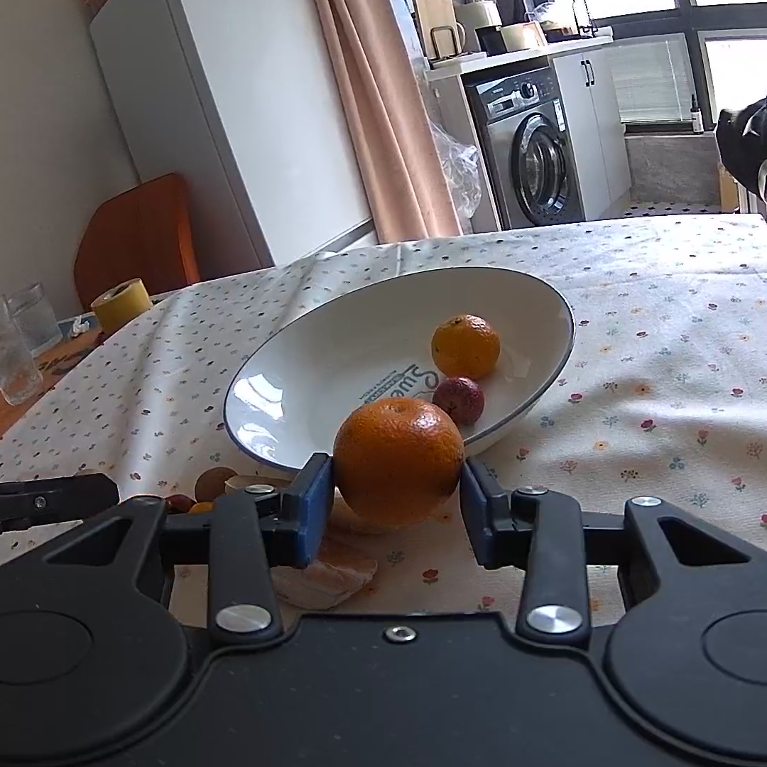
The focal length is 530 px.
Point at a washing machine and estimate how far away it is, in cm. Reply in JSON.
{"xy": [520, 121], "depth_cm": 178.0}
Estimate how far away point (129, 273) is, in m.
1.247
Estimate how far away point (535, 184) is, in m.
1.888
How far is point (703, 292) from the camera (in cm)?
32.3
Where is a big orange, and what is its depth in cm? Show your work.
Location: (398, 452)
Edges: (398, 398), (398, 525)
Apparent size = 525 - 398 = 127 px
Real size ~ 3.4 cm
Depth = focal length * real size / apparent size = 530 * 3.4 / 127 = 14.2 cm
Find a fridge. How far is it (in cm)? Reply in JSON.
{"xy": [212, 54], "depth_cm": 97.4}
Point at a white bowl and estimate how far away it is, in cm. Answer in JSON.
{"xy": [362, 349], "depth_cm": 37.3}
